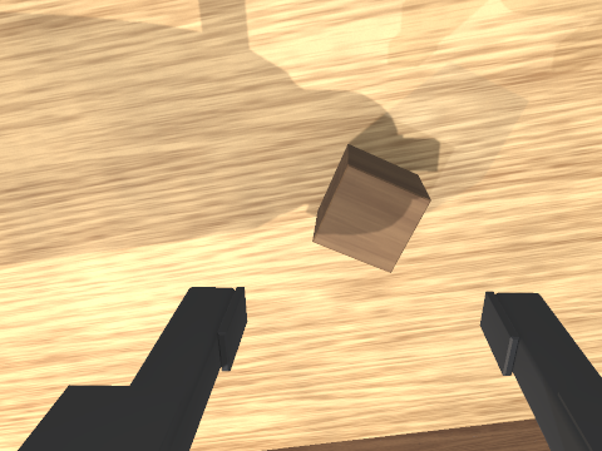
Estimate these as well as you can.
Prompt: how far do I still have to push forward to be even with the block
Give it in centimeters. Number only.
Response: 11.0

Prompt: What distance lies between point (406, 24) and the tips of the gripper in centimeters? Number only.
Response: 18.0

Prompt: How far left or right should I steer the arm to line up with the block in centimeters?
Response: right by 0.8

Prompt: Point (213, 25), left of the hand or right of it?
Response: left

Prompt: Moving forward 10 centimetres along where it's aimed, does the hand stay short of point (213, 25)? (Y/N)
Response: Y

